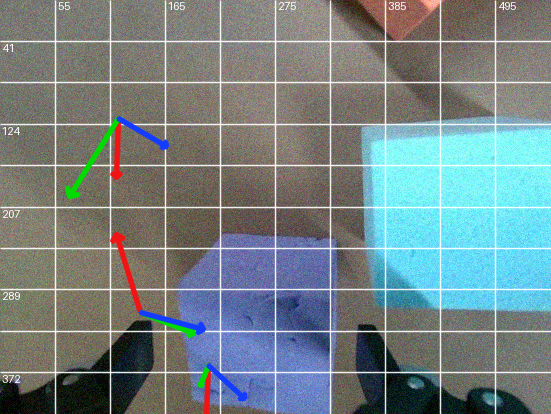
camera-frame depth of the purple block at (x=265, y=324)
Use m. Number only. 0.135
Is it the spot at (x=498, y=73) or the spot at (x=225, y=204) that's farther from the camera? spot at (x=225, y=204)
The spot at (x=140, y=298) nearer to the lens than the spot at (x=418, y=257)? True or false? False
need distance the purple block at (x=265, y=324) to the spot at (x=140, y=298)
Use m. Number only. 0.115
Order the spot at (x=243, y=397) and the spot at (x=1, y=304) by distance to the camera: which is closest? spot at (x=243, y=397)
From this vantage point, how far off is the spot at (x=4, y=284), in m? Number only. 0.234
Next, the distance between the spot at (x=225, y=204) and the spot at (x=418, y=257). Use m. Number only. 0.106
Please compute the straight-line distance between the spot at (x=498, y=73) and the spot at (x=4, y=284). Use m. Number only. 0.312
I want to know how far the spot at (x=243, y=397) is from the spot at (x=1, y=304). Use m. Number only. 0.201
